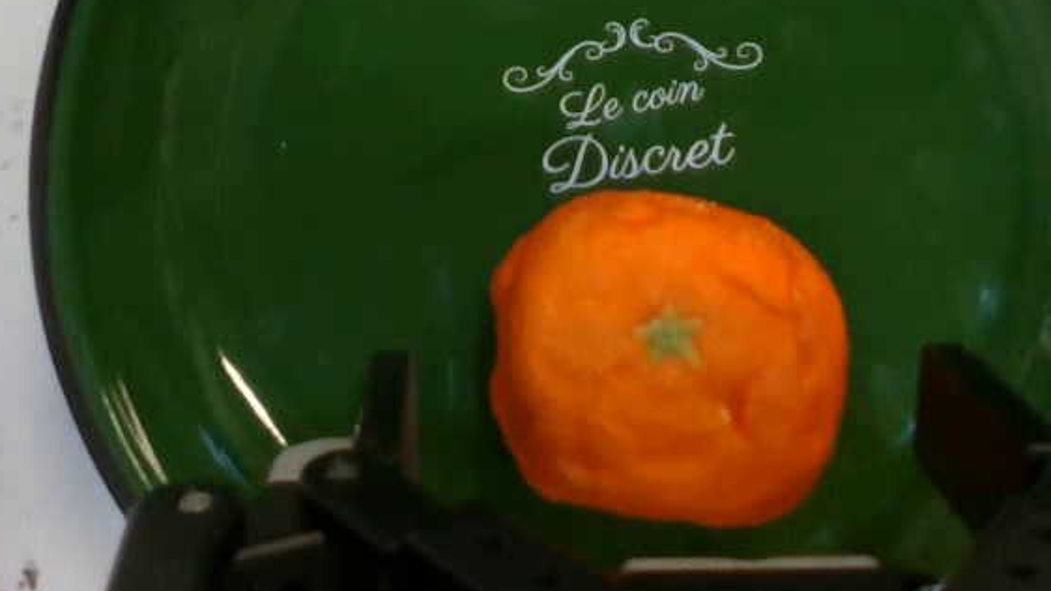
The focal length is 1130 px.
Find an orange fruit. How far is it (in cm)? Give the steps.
Position in the image: (670, 376)
Edge pixels: (498, 334), (845, 380)
Size in the image = sqrt((845 - 498)**2 + (380 - 334)**2) = 350 px
Actual size ~ 5.8 cm
Depth = focal length * actual size / size in the image = 1130 * 5.8 / 350 = 18.7 cm
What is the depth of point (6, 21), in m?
0.252
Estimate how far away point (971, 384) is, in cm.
15.8
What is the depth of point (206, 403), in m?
0.222
